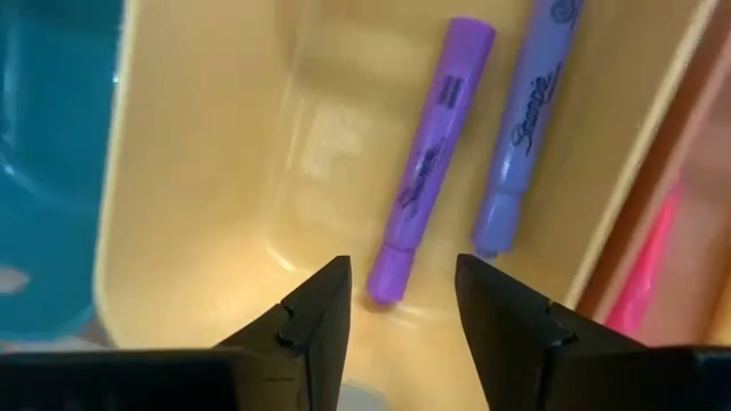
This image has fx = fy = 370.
The estimated depth of the blue-violet marker seen at x=529, y=126 from the camera is 14 centimetres.
Point x=352, y=300 lies at roughly 18 centimetres from the camera.
Of the two, point x=547, y=329 and the purple marker seen at x=428, y=162, the one nearest the camera is point x=547, y=329.
